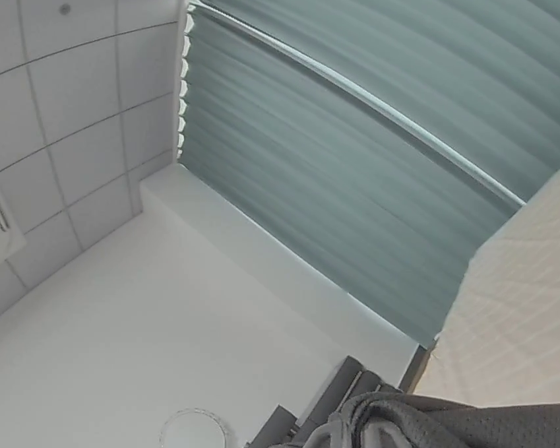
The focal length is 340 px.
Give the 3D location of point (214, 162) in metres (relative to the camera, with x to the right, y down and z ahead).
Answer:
(-0.589, -0.545, 3.075)

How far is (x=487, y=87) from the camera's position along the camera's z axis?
4.599 ft

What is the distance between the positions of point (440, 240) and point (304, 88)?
130.3 cm

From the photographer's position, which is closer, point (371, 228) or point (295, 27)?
point (295, 27)

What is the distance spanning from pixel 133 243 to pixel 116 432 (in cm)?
164.2

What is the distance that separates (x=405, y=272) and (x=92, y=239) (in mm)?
2782

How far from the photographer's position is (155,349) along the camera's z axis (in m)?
2.60

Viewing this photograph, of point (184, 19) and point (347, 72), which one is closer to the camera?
point (347, 72)

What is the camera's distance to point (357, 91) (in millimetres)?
1855

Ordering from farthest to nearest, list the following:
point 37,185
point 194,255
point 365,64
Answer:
point 194,255 > point 37,185 > point 365,64

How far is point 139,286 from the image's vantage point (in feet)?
9.56

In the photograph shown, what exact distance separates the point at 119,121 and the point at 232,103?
2.932 feet

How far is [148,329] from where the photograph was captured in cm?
269.1

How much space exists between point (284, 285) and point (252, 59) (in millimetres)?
1727

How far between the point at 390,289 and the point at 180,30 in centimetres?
258.2

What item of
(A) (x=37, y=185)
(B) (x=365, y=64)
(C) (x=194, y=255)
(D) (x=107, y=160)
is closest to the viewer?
(B) (x=365, y=64)

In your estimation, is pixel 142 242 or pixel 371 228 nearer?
pixel 371 228

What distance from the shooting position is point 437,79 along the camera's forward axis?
154.6 cm

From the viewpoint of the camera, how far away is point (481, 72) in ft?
4.55

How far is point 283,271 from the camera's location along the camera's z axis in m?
2.87

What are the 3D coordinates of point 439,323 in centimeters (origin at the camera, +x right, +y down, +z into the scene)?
(122.2, 77.3, 238.1)

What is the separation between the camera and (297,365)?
8.744 ft

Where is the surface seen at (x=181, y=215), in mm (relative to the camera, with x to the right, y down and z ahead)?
(-878, -80, 3062)
